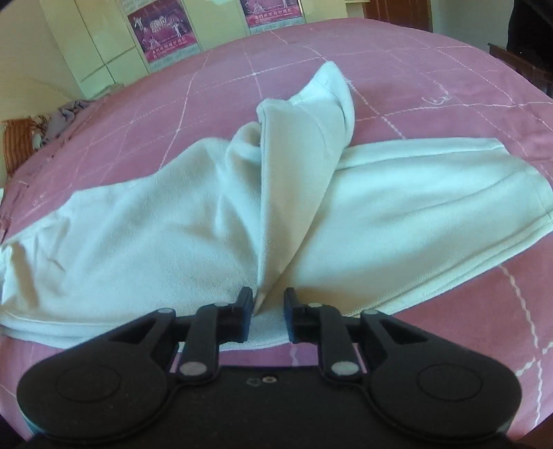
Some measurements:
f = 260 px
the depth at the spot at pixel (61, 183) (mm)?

Approximately 462mm.

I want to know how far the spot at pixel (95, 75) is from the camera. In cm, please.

Approximately 133.8cm.

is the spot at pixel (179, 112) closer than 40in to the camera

Yes.

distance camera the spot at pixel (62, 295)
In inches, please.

Approximately 8.5in.

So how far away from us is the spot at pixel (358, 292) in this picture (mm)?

Approximately 148mm.

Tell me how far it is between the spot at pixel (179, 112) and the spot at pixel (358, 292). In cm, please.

Approximately 47.0cm.

